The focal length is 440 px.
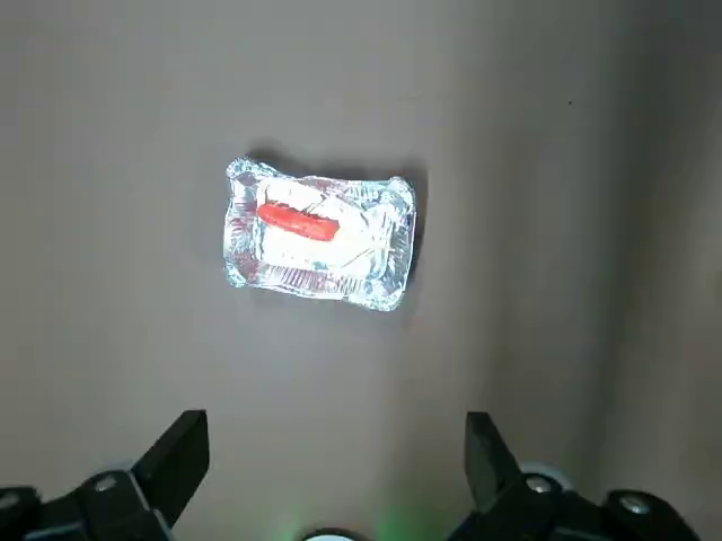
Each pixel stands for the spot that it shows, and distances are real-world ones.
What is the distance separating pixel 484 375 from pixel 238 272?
1.142 feet

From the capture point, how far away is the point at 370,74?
50.5 cm

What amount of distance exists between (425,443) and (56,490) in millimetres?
598

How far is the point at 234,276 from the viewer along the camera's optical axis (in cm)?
52.8

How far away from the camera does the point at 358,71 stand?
505 mm

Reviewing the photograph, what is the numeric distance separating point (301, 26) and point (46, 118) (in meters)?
0.344

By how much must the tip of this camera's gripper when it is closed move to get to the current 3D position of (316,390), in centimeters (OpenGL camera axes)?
(-5.7, -11.0, -46.0)

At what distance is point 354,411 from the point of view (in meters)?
0.619

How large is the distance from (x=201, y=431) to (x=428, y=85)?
18.56 inches

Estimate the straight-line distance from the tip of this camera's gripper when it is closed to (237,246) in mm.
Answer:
416

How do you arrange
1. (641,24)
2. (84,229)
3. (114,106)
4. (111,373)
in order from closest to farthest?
(641,24)
(114,106)
(84,229)
(111,373)

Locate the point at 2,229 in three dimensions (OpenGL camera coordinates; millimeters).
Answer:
(-489, 65, -590)

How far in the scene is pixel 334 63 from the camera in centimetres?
50.4

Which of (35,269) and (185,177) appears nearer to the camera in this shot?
(185,177)

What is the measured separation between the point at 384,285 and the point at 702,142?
0.399m

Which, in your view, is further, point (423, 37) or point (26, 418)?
point (26, 418)

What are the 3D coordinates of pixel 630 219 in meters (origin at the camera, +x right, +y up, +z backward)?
(0.321, 0.069, -0.522)

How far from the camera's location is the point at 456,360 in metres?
0.586

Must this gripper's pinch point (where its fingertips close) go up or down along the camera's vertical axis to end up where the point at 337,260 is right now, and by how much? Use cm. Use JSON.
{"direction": "up", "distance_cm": 7.1}

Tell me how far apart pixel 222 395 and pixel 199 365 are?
0.179ft

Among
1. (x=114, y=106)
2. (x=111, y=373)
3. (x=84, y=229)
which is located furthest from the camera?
(x=111, y=373)

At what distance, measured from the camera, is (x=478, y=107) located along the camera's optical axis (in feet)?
1.654

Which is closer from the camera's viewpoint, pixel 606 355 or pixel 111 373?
pixel 606 355

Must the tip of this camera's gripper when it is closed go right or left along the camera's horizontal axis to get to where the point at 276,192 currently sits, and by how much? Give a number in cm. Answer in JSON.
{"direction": "left", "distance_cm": 9.8}

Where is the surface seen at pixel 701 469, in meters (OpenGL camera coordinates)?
(0.464, -0.265, -0.596)

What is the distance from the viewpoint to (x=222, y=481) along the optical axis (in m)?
0.670

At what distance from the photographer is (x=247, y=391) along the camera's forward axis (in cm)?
62.6
